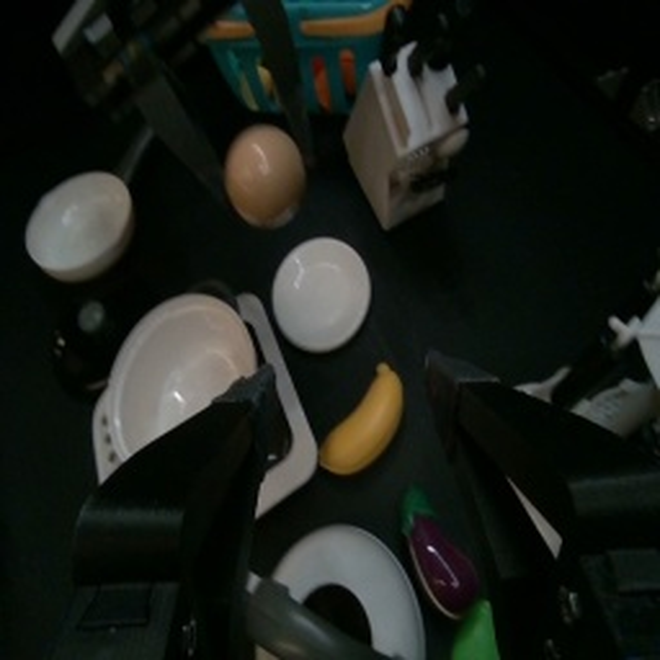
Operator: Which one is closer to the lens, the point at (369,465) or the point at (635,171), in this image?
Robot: The point at (369,465) is the nearer one.
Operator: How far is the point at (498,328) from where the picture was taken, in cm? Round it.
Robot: Roughly 40 centimeters from the viewpoint.
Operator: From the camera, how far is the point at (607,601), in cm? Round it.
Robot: Close to 7 centimeters.
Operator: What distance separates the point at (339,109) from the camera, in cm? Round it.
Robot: About 53 centimeters from the camera.
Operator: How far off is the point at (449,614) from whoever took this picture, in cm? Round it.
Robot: Maybe 29 centimeters.
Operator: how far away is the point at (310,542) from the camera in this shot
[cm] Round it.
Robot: Roughly 32 centimeters.
